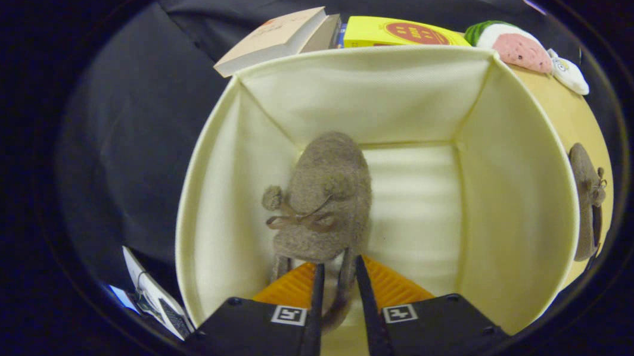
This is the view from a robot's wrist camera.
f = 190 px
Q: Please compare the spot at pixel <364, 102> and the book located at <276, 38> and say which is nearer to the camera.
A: The spot at pixel <364, 102>.
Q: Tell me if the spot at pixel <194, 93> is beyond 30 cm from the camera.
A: Yes.
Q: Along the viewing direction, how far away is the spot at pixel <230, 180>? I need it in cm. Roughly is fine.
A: 11 cm.
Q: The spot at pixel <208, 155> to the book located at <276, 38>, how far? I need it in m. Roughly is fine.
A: 0.29 m.
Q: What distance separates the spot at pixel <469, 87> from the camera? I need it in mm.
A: 93 mm.
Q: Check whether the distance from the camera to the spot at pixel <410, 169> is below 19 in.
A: Yes.
